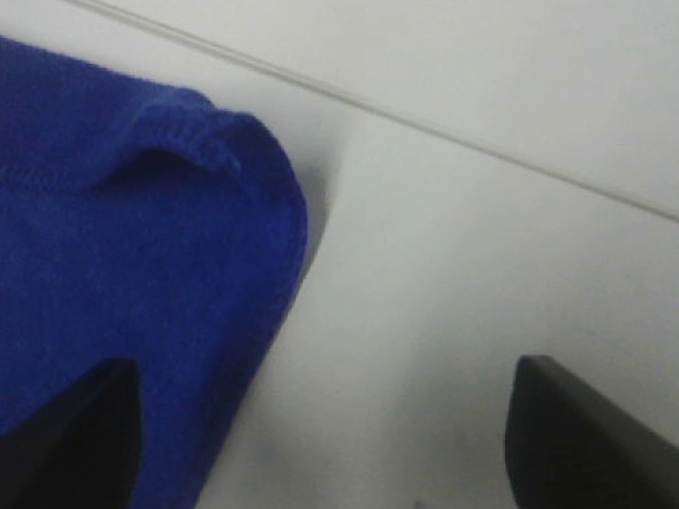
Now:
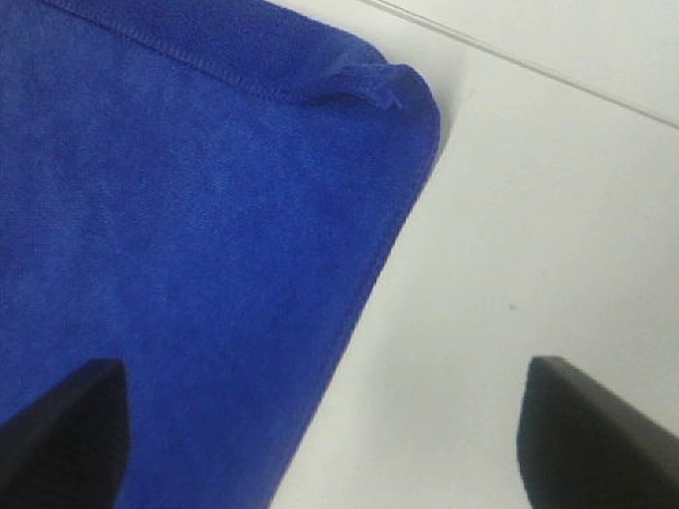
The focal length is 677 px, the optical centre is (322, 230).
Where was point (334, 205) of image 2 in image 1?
[141, 350]
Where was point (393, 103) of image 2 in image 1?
[234, 189]
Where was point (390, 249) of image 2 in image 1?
[230, 420]
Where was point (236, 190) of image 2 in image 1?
out of view
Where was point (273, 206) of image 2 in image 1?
[40, 356]
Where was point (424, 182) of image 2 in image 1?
[284, 308]
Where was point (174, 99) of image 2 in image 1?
out of view
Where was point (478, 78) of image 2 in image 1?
[361, 151]
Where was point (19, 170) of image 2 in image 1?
out of view
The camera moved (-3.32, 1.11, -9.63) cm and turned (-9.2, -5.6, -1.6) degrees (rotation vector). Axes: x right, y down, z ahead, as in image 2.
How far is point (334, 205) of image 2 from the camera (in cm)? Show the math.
In image 1: (141, 350)
Lens distortion: small
Without the rotation = (141, 350) rotated by (9.2, 5.6, 1.6) degrees = (211, 235)
Parallax in x = 211 - 334 = -123 px
Pixels from centre = 211 - 322 = -111 px
Depth = (focal length × move right - pixels from centre × move ahead) / parallax = (677 × (-3.32) - (-111) × (-9.63)) / (-123) = (-2247.64 - 1068.93) / (-123) = -3316.57 / (-123) = 27.0 cm
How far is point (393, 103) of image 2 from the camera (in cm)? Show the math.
In image 1: (234, 189)
Lens distortion: small
Without the rotation = (234, 189) rotated by (9.2, 5.6, 1.6) degrees = (302, 77)
Parallax in x = 302 - 393 = -91 px
Pixels from centre = 302 - 322 = -20 px
Depth = (focal length × move right - pixels from centre × move ahead) / parallax = (677 × (-3.32) - (-20) × (-9.63)) / (-91) = (-2247.64 - 192.6) / (-91) = -2440.24 / (-91) = 26.8 cm
